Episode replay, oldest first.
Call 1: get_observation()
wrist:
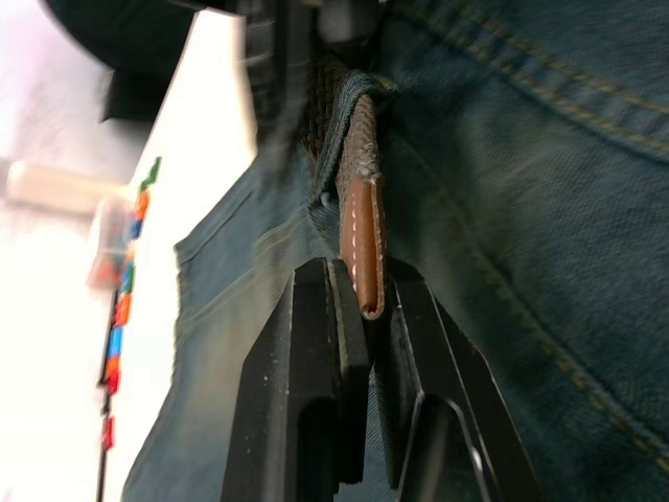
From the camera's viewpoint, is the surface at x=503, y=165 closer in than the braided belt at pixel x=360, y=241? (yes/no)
No

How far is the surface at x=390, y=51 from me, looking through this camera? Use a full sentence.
From where the picture was taken, the surface at x=390, y=51 is about 0.170 metres away.

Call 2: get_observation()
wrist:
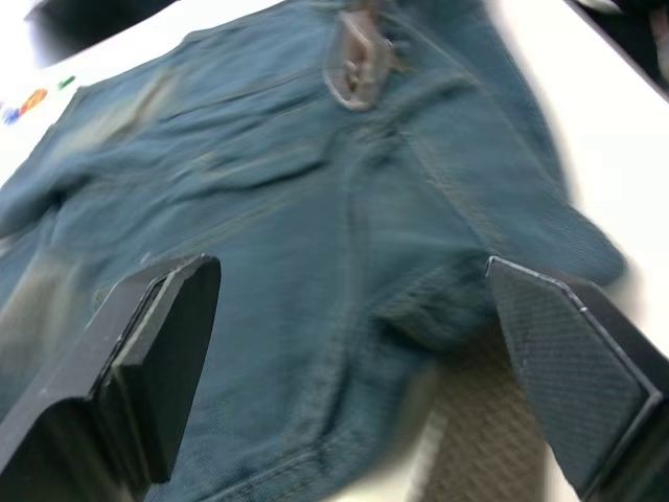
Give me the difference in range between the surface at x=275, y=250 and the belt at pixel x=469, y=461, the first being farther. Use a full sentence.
In this image, the surface at x=275, y=250 is behind the belt at pixel x=469, y=461 by roughly 0.092 metres.

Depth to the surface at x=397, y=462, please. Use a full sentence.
The distance from the camera to the surface at x=397, y=462 comes out to 0.126 metres.

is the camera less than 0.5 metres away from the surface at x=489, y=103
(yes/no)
Yes

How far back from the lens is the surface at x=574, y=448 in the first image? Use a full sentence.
Looking through the camera, the surface at x=574, y=448 in the first image is about 0.089 metres away.

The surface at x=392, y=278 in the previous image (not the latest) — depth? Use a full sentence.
From where the picture was taken, the surface at x=392, y=278 in the previous image (not the latest) is about 0.076 metres away.

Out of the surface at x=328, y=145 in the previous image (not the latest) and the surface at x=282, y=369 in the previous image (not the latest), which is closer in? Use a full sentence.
Comparing how far the surface at x=328, y=145 in the previous image (not the latest) and the surface at x=282, y=369 in the previous image (not the latest) are from the camera, the nearer is the surface at x=282, y=369 in the previous image (not the latest).

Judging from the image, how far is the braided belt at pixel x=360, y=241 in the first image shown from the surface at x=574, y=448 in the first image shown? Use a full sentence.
A string stretched from the braided belt at pixel x=360, y=241 in the first image shown to the surface at x=574, y=448 in the first image shown would measure 0.068 metres.

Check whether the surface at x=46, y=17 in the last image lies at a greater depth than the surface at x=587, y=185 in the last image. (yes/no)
Yes

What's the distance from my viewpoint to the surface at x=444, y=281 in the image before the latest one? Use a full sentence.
The range from the camera to the surface at x=444, y=281 in the image before the latest one is 0.131 metres.

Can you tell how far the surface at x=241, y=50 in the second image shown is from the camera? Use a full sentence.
The camera is separated from the surface at x=241, y=50 in the second image shown by 0.395 metres.

